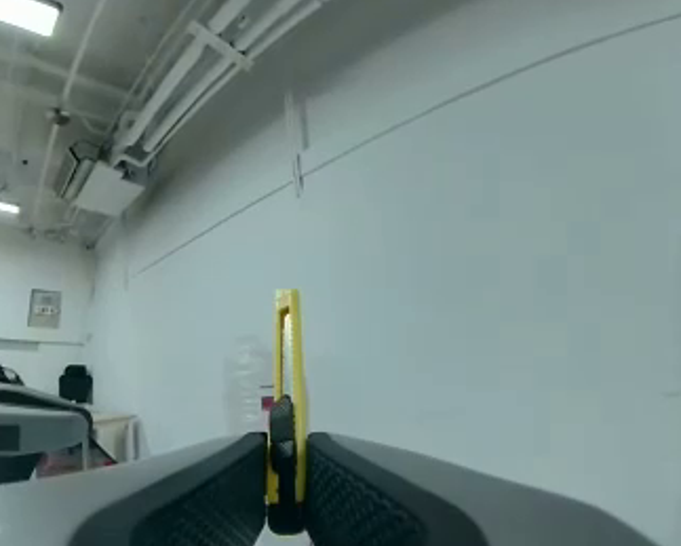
<question>how far away is the spot at (294,22) from the camera in this shot
[m] Roughly is fine. Tell me briefly.</question>
<answer>I'd say 1.2 meters.</answer>
<question>how far away is the spot at (64,140) from the camera in this shot
[m] Roughly is fine. Tell me briefly.</question>
<answer>I'd say 2.1 meters.</answer>
<question>how far away is the spot at (98,209) from the camera in this shot
[m] Roughly is fine. Tell me briefly.</question>
<answer>I'd say 2.7 meters.</answer>
<question>how far away is the spot at (195,416) from the camera in this shot
[m] Roughly is fine. Tell me briefly.</question>
<answer>I'd say 1.8 meters.</answer>
<question>how far away is the spot at (429,275) from the camera in this shot
[m] Roughly is fine. Tell me briefly.</question>
<answer>I'd say 1.1 meters.</answer>
<question>how far away is the spot at (3,329) from the camera in this shot
[m] Roughly is fine. Tell me briefly.</question>
<answer>I'd say 2.8 meters.</answer>
<question>The spot at (98,209) is how far from the spot at (437,224), in m? Roughly is fine. Tell me briefly.</question>
<answer>They're about 3.3 meters apart.</answer>
